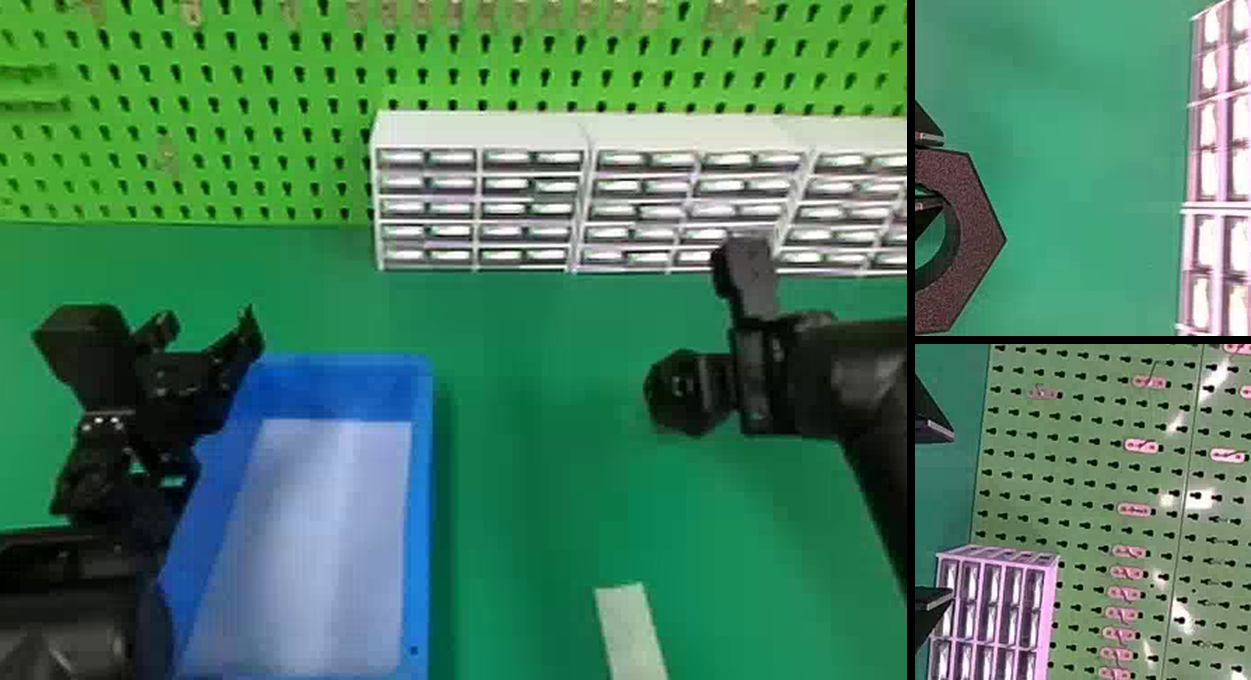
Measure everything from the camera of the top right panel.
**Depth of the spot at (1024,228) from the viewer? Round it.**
12 in

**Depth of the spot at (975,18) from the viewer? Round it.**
11 in

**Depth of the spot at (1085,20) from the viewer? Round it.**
15 in

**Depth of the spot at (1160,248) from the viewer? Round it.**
16 in

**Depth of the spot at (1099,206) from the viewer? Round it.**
14 in

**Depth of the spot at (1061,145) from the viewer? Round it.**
13 in

